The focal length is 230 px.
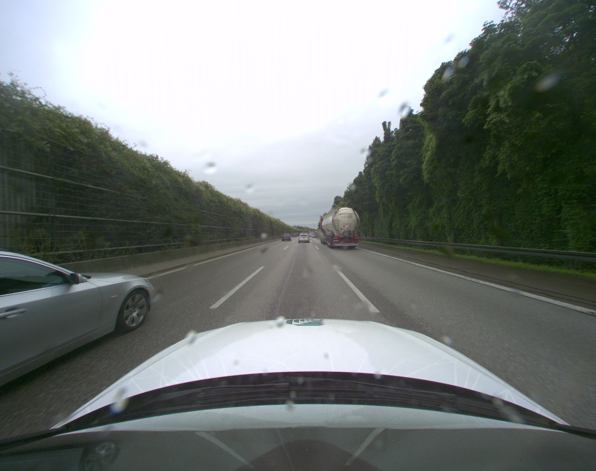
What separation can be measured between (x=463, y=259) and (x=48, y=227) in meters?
16.8

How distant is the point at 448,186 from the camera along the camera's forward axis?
15.5 metres

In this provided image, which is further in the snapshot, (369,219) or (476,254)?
(369,219)

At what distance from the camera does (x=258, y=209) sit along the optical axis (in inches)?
1308

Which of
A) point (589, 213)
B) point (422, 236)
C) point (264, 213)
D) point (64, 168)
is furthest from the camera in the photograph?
point (264, 213)

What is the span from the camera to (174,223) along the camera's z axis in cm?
1202

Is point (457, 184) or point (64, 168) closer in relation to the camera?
point (64, 168)

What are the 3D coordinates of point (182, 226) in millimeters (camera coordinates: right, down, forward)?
(-6275, -455, 12591)

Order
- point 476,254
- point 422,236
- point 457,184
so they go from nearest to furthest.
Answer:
point 476,254 < point 457,184 < point 422,236

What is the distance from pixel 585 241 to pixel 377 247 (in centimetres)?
1364

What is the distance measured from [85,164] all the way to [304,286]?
302 inches

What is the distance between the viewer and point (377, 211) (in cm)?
3528

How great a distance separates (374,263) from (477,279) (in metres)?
4.37

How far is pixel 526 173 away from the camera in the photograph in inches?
410

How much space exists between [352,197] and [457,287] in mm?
34615

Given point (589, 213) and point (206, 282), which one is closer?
point (206, 282)

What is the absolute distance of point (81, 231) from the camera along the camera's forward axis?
7.07 metres

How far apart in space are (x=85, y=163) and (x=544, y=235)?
1875 cm

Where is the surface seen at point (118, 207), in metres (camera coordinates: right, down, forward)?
(-6.63, -1.02, 8.59)

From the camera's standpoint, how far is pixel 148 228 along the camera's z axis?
1009cm

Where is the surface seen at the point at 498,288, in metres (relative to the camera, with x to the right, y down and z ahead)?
(5.23, 1.37, 5.94)

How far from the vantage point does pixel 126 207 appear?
29.1 feet

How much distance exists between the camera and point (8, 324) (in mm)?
2186
